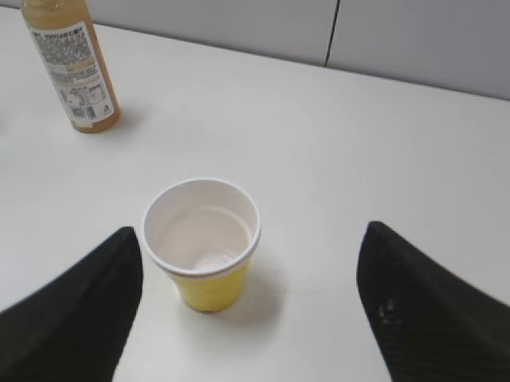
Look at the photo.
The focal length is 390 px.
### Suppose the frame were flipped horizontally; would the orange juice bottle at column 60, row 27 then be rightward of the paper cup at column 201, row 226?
Yes.

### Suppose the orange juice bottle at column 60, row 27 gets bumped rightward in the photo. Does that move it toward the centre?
Yes.

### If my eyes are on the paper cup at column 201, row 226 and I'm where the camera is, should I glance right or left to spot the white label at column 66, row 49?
Left.

